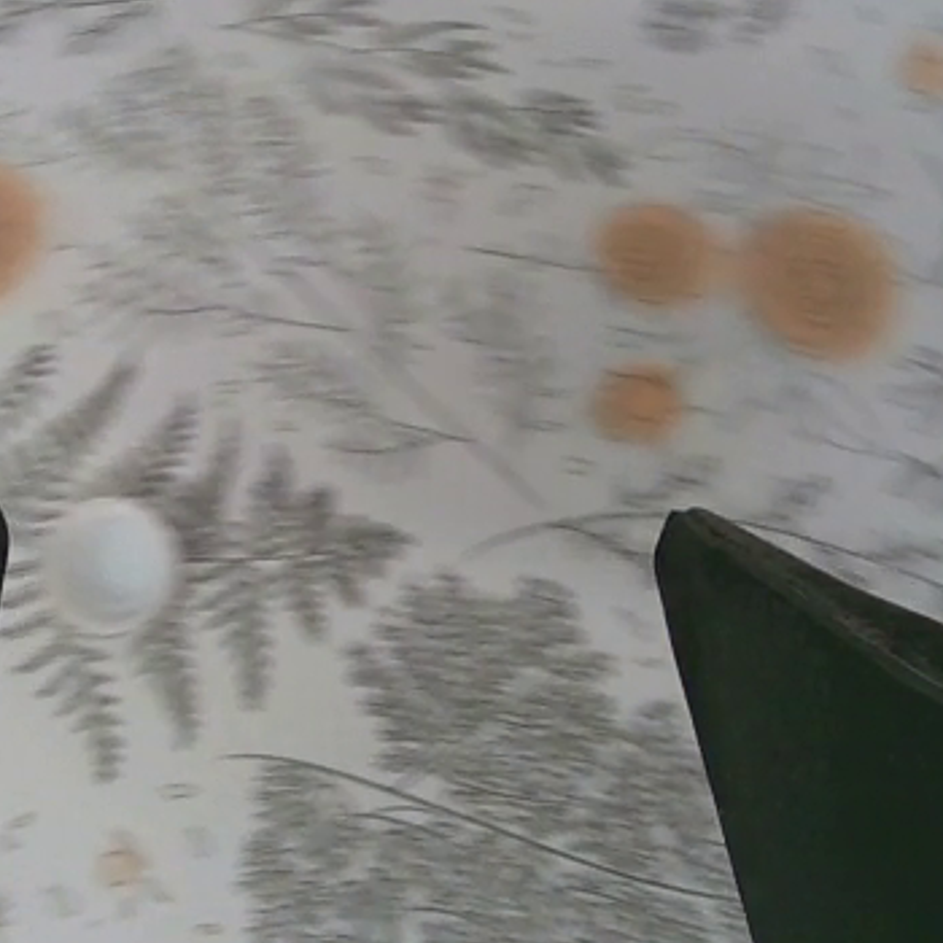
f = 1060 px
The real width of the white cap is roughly 3.3 cm.
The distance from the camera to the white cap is 25.3 cm.
